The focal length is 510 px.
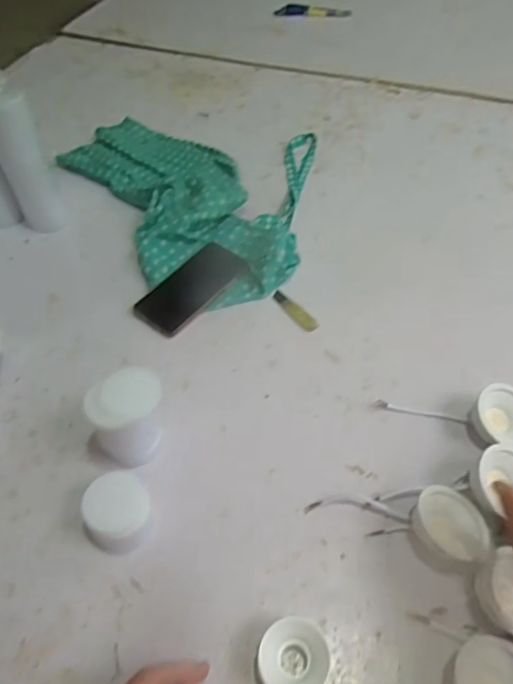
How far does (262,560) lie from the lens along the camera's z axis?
47.8cm

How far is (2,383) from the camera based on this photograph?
599 mm

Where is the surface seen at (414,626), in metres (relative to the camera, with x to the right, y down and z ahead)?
(0.139, 0.250, 0.434)

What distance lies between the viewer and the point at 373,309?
2.235 ft

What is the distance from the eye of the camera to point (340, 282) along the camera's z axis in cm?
71.4

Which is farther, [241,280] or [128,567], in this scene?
[241,280]

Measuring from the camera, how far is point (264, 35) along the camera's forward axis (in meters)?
1.239

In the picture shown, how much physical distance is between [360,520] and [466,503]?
0.339 ft

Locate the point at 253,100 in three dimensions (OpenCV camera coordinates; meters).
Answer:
(-0.006, -0.479, 1.022)

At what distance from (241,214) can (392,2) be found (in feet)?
3.057

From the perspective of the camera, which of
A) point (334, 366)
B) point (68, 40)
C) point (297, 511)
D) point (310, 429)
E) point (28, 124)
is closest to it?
point (297, 511)

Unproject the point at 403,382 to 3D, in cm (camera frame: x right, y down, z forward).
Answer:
(17.6, 4.9, 60.3)

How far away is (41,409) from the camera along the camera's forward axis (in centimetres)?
58.2

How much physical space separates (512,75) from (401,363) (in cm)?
85.2

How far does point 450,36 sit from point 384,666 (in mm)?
1344

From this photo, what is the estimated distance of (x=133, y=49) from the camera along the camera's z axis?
45.89 inches

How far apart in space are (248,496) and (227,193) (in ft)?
1.507

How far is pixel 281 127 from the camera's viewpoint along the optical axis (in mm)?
968

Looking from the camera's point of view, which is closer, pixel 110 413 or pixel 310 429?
pixel 110 413

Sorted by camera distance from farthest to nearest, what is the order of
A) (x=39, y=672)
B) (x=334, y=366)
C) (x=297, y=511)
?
(x=334, y=366)
(x=297, y=511)
(x=39, y=672)

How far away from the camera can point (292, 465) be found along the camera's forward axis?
0.534 m

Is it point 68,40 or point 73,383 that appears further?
point 68,40

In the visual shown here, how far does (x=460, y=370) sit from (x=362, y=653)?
1.102ft
